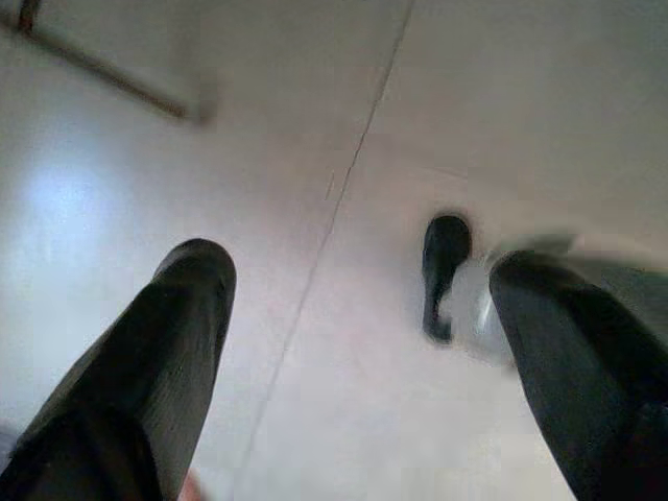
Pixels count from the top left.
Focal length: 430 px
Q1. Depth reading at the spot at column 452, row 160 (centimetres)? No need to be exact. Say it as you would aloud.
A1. Sixty-one centimetres.

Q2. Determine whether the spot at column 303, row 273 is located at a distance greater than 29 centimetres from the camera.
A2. Yes.

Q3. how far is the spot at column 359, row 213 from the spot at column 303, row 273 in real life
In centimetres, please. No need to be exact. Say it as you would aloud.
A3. Twelve centimetres.

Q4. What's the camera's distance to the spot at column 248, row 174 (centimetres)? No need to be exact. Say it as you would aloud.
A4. Sixty-two centimetres.

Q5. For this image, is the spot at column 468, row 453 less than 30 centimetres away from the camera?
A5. No.

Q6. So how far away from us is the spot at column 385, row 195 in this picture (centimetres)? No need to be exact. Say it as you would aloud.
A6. Sixty-two centimetres.

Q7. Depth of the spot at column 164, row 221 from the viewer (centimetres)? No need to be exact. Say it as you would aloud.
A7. Sixty-four centimetres.

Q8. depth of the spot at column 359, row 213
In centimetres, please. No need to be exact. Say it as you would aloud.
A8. Sixty-two centimetres.

